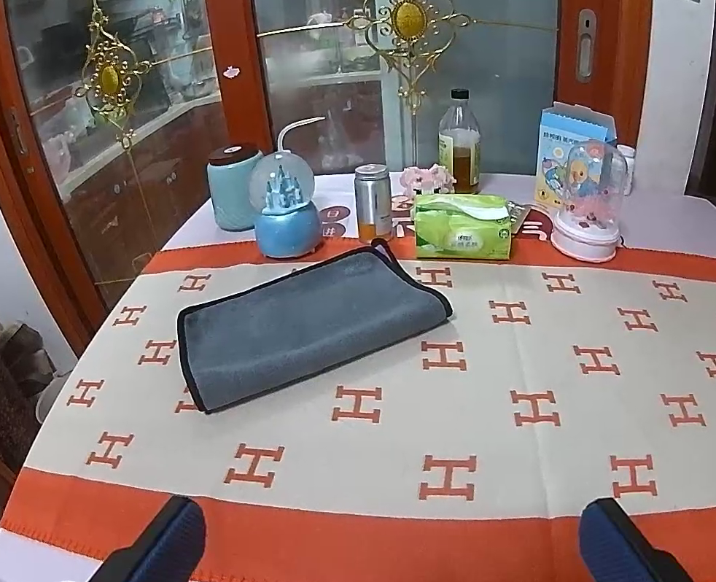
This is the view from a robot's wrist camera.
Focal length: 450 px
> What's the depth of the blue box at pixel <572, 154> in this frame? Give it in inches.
Approx. 23.7 in.
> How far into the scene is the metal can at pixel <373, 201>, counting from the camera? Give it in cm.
Approx. 64.6 cm.
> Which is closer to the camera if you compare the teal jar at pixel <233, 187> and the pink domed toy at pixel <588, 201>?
The pink domed toy.
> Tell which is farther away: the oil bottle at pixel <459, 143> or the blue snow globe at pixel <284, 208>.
The oil bottle.
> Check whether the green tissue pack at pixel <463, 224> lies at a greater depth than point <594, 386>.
Yep.
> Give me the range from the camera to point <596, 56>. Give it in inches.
Approx. 29.2 in.
